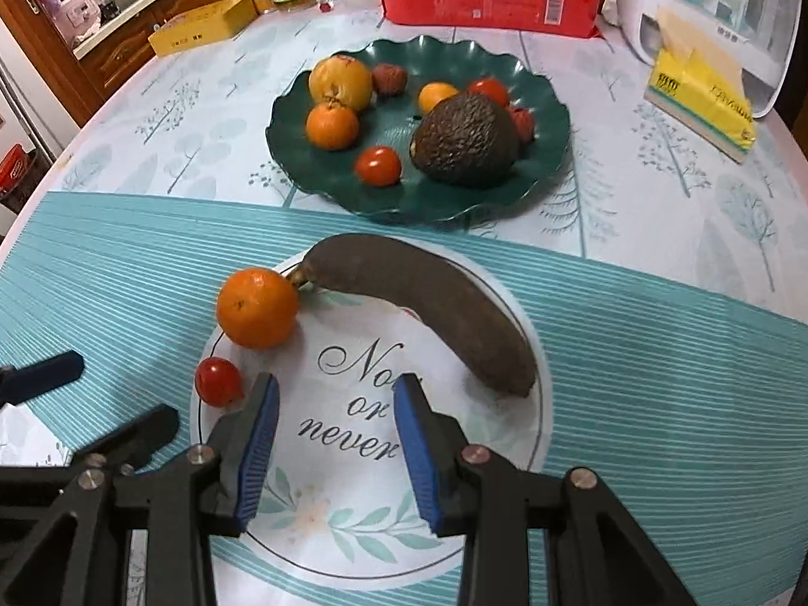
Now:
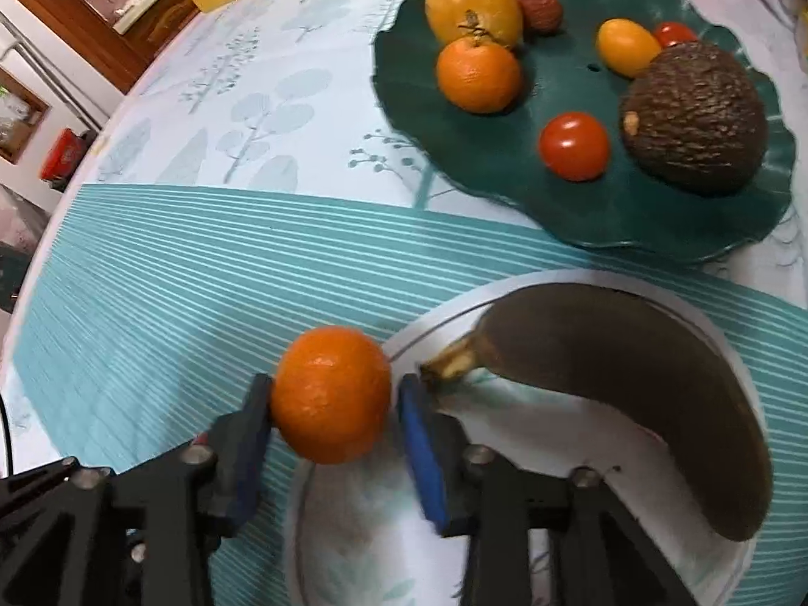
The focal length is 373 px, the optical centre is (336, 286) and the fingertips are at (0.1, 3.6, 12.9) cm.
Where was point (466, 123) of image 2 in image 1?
[321, 156]
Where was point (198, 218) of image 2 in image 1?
[146, 215]
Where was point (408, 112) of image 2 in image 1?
[287, 150]
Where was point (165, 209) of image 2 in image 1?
[121, 210]
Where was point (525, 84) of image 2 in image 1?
[363, 131]
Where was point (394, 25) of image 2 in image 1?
[290, 91]
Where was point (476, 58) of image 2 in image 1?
[328, 117]
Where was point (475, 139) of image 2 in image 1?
[326, 165]
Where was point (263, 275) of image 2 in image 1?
[188, 247]
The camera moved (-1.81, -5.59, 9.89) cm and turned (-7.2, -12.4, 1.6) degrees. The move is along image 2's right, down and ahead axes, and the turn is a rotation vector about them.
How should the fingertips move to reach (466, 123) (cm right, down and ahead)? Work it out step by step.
In image 1: (321, 156)
Lens distortion: too large to triangulate
Depth by eye ~ 15.2 cm
Right of the camera ~ 6.0 cm
Down from the camera ~ -7.5 cm
Offset = (right, down, depth) - fingertips = (6.0, -7.5, 15.2) - (0.1, 3.6, 12.9) = (5.9, -11.1, 2.3) cm
If I closed now, would that point be between the fingertips? no
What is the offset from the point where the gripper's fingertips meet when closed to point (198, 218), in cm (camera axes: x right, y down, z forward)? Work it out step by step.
In image 1: (146, 215)
Lens distortion: too large to triangulate
Depth by eye ~ 22.0 cm
Right of the camera ~ -8.6 cm
Down from the camera ~ -4.3 cm
Offset = (right, down, depth) - fingertips = (-8.6, -4.3, 22.0) - (0.1, 3.6, 12.9) = (-8.7, -7.9, 9.1) cm
If I closed now, would that point be between the fingertips? no
